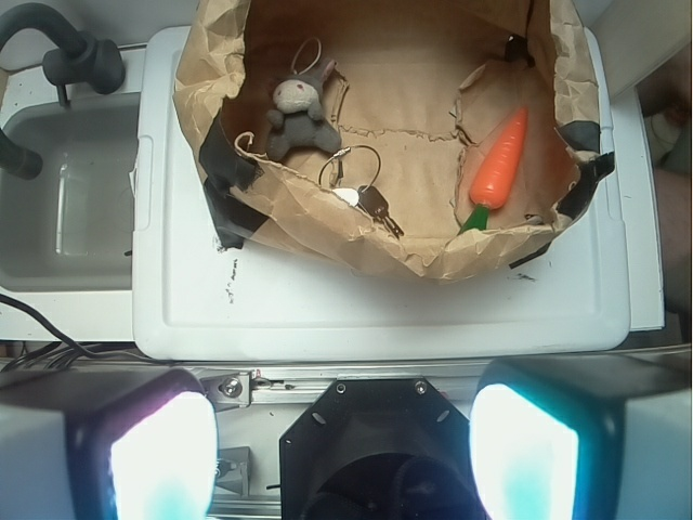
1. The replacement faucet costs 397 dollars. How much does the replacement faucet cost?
397 dollars
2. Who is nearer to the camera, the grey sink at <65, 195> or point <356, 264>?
point <356, 264>
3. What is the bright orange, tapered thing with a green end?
A toy carrot
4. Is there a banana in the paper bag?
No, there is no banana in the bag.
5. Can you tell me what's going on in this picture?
A gripper's view looks down on an open brown paper bag holding a few small items, set on a white surface beside a grey sink.
